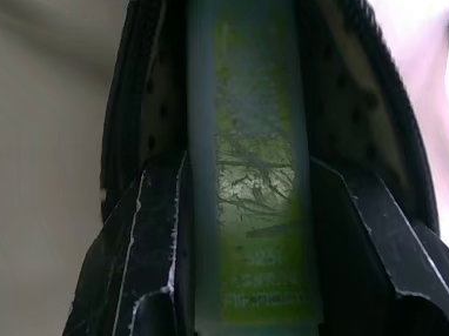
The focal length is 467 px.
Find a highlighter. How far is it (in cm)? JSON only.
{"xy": [252, 183], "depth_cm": 8.6}
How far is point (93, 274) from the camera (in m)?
0.06
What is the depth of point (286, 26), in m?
0.09
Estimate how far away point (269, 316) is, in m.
0.08
